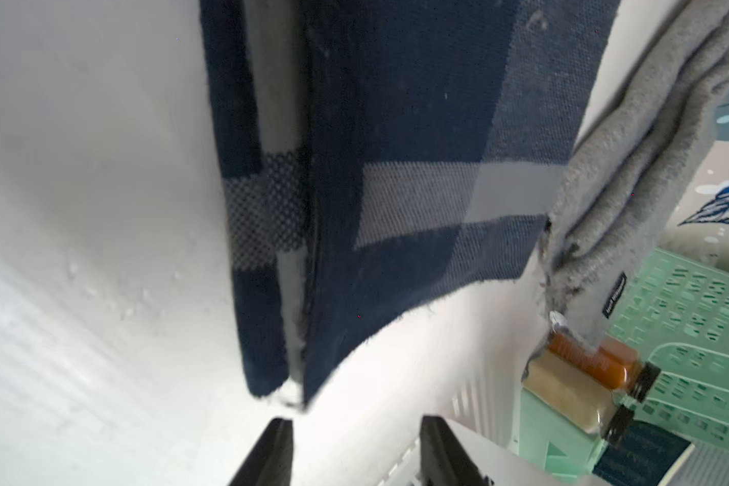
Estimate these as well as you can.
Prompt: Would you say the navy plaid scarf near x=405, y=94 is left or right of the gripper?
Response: Right.

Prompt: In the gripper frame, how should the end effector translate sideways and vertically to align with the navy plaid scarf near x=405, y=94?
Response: Right: 0.6 inches, then up: 3.0 inches.

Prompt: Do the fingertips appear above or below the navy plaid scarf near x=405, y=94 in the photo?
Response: Below.

